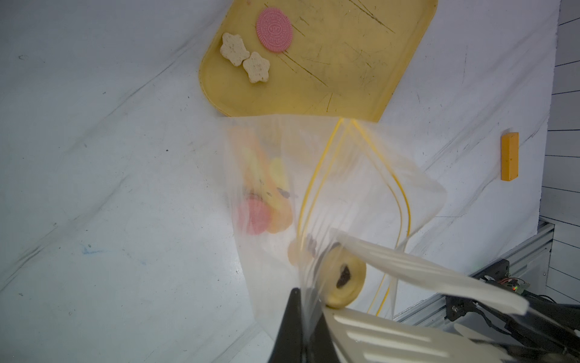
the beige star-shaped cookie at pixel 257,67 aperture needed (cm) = 2.8
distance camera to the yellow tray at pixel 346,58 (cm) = 27.1
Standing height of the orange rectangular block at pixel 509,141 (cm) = 2.1
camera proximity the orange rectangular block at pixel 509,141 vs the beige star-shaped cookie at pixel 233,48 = beige star-shaped cookie
